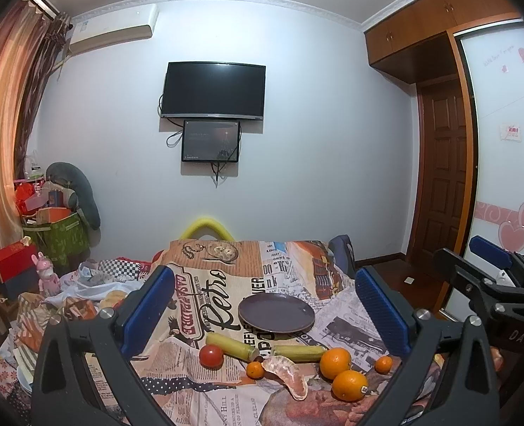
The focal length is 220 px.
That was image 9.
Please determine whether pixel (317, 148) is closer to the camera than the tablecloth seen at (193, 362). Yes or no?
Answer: no
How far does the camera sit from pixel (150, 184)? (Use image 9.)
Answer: Depth: 4.6 ft.
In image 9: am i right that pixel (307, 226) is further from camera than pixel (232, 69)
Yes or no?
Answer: yes
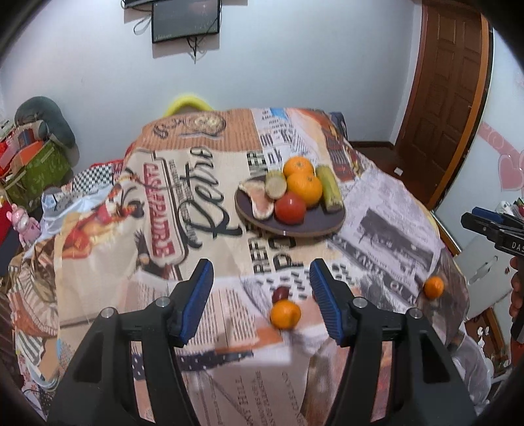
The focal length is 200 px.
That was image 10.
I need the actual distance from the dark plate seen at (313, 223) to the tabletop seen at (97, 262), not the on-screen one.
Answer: 1.1 ft or so.
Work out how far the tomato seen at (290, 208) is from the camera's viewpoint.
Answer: Its depth is about 1.0 ft.
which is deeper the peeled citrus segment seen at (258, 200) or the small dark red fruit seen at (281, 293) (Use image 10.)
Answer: The peeled citrus segment, by depth.
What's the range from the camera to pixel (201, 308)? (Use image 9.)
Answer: Depth: 1.7 ft.
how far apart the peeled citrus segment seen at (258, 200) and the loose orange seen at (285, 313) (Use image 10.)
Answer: Somewhere around 0.6 ft.
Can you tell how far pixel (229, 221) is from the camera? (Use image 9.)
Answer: 5.2 ft or so.
